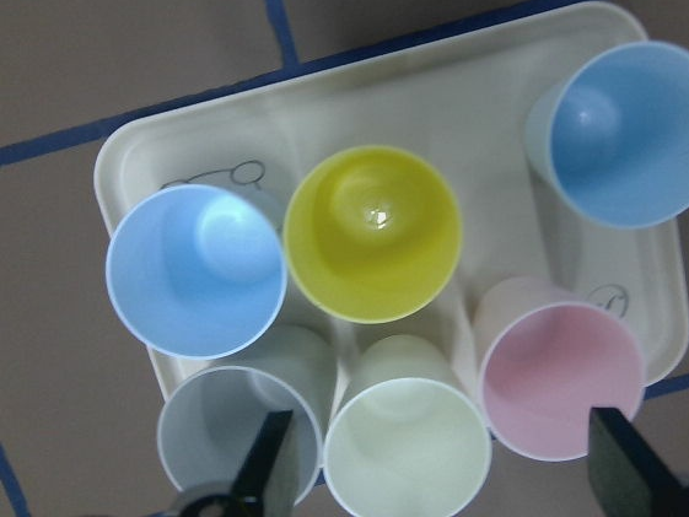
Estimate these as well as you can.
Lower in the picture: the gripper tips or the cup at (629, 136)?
The gripper tips
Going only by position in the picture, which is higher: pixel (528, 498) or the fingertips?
The fingertips
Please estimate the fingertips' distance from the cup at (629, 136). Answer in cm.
Around 20.0 centimetres
